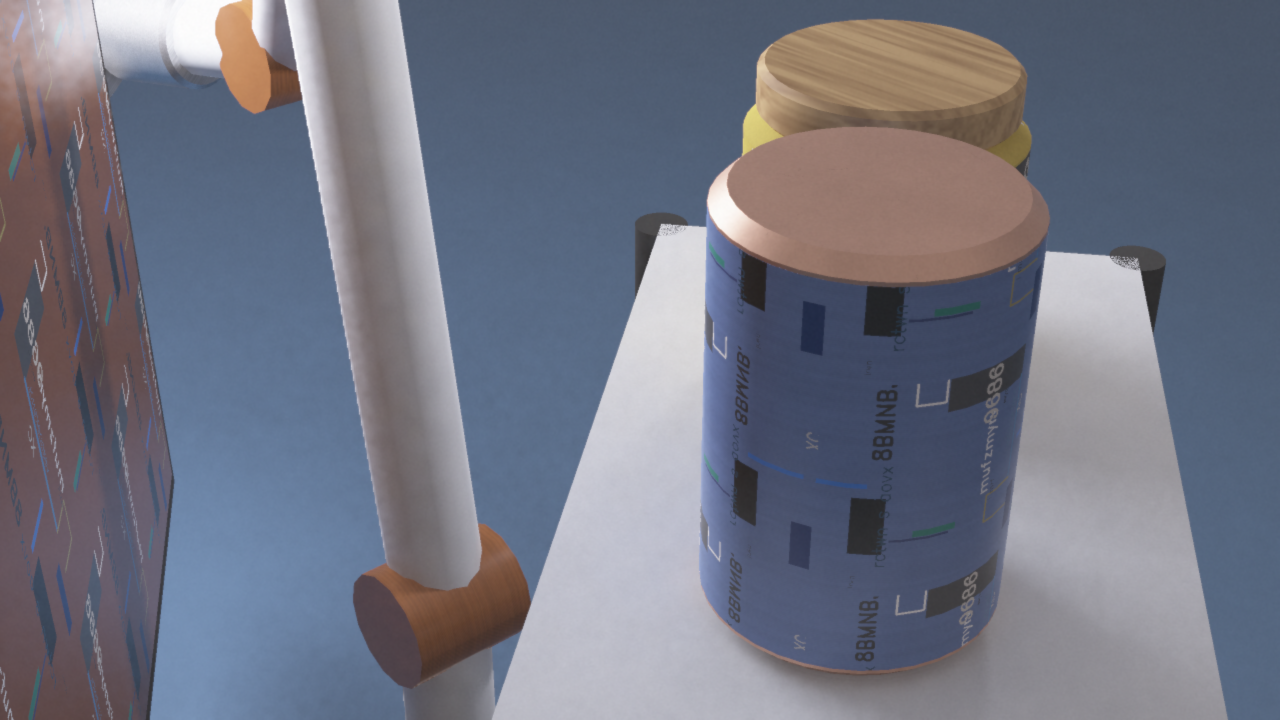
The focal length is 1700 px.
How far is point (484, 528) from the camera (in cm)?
86.0
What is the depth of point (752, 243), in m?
0.353
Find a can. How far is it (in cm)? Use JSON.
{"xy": [864, 392], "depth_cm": 35.4}
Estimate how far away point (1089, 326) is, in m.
0.540
